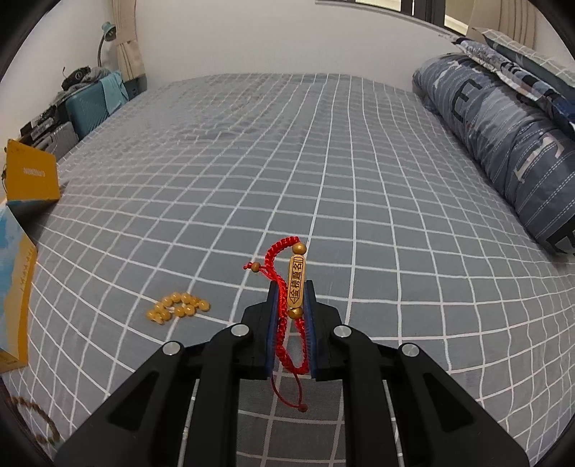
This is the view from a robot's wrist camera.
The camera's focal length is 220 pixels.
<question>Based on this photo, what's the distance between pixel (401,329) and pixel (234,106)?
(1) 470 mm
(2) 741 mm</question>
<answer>2</answer>
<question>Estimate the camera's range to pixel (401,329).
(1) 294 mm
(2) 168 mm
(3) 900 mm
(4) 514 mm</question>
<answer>2</answer>
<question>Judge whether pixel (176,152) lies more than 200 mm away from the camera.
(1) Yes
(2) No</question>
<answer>1</answer>
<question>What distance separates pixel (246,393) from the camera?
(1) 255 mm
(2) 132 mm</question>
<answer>2</answer>
